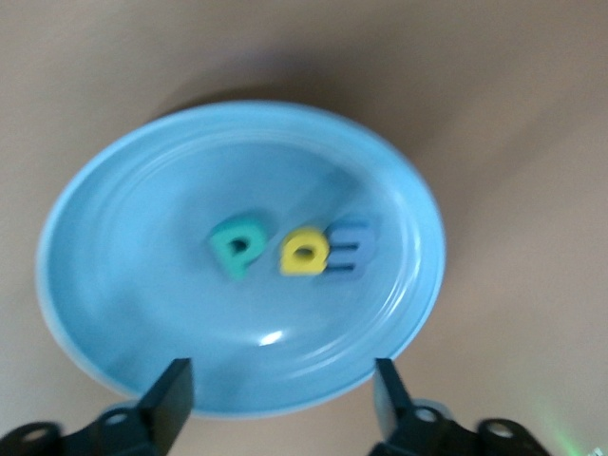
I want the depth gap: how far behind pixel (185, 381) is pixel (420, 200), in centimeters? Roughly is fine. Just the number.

3

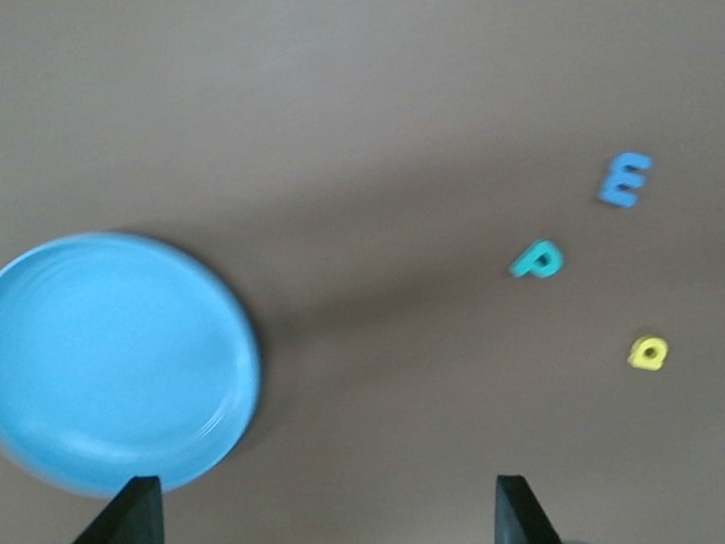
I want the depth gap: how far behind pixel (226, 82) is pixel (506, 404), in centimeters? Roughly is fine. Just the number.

7

